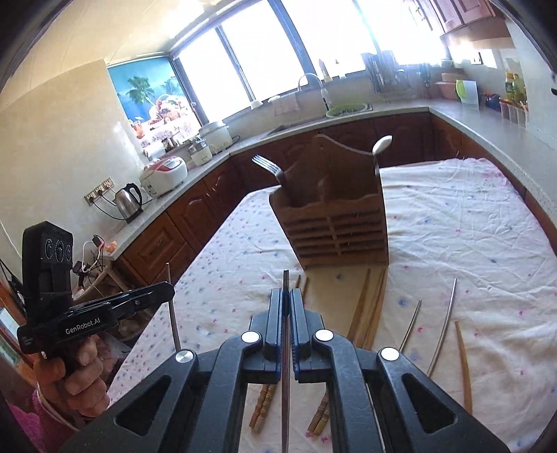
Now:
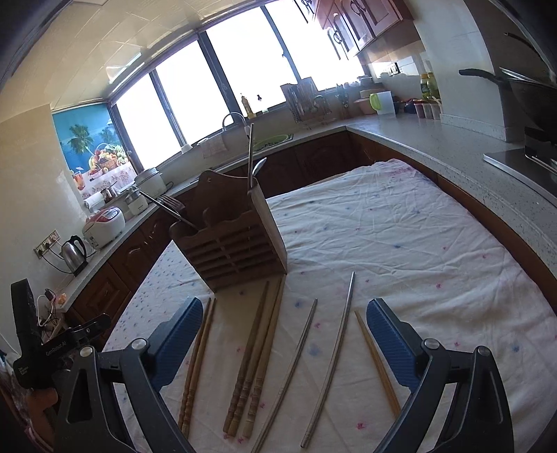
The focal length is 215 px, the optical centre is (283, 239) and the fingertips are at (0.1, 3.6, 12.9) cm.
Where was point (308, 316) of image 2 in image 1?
[412, 318]
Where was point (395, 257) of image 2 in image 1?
[491, 272]
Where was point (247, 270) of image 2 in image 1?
[349, 254]
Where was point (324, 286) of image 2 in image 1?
[428, 287]
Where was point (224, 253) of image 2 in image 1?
[331, 233]
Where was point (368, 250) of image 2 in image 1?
[468, 258]
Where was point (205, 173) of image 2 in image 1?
[318, 140]
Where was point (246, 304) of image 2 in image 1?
[345, 291]
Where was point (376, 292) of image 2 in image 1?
[473, 305]
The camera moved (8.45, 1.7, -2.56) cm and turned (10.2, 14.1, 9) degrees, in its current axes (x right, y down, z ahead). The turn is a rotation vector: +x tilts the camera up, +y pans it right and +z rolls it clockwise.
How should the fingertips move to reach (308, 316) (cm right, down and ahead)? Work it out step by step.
Same point in image 1: (412, 318)
Lens distortion: too large to triangulate
Depth by eye ≈ 24.9 cm
Right of the camera ≈ 3.1 cm
Down from the camera ≈ 9.4 cm
From the fingertips = (right, down, depth) - fingertips = (3.1, 9.4, 24.9) - (0.1, 3.6, 12.9) = (3.0, 5.8, 12.0) cm
Would closing now pinch that exact spot? no
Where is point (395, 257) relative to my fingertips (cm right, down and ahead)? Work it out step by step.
Same point in image 1: (491, 272)
Lens distortion: too large to triangulate
Depth by eye ≈ 26.8 cm
Right of the camera ≈ 15.5 cm
Down from the camera ≈ 2.5 cm
From the fingertips = (right, down, depth) - fingertips = (15.5, 2.5, 26.8) - (0.1, 3.6, 12.9) = (15.4, -1.1, 13.9) cm
Would closing now pinch that exact spot? no
